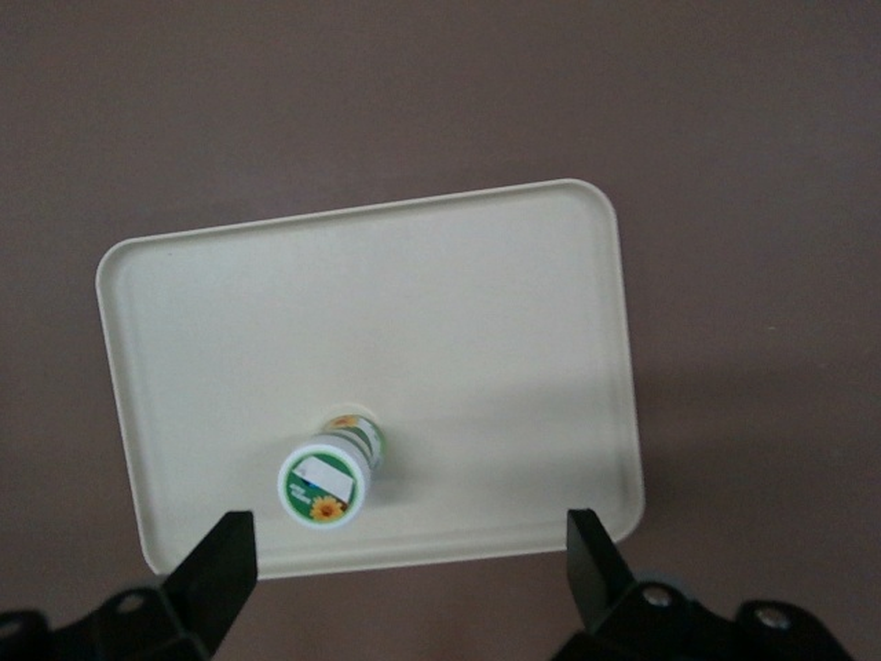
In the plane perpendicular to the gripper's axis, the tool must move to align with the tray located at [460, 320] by 2cm to the right and 3cm up.
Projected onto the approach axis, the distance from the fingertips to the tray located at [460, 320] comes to 24cm.
